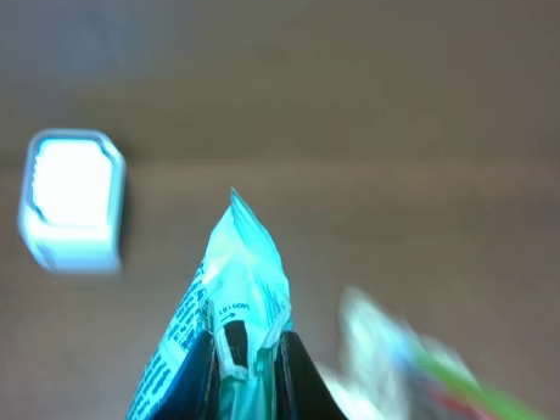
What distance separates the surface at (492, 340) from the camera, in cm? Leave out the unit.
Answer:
43.6
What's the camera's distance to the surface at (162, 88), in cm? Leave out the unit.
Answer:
44.1
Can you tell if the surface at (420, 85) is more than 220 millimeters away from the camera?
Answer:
Yes
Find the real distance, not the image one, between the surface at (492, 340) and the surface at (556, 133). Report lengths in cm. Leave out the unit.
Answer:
34.1
